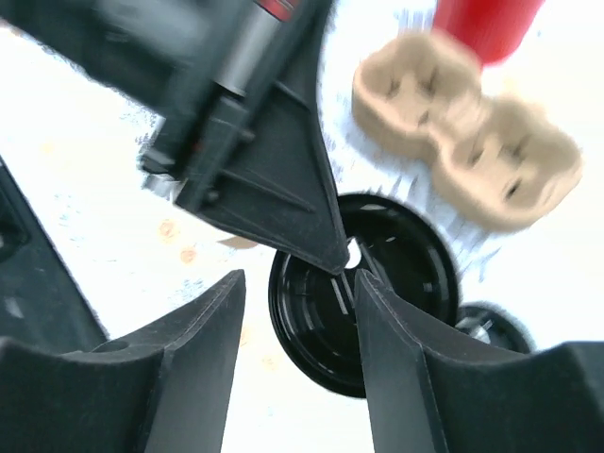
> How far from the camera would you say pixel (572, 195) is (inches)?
14.9 in or so.
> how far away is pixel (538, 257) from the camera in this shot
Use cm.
36.5 cm or so.
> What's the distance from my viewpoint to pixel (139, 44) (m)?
It's roughly 0.128 m from the lens.
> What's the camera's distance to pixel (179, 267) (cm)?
40.6 cm or so.
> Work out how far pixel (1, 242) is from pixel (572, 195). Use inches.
Straight line: 25.2 in.
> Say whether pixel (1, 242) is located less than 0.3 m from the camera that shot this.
no
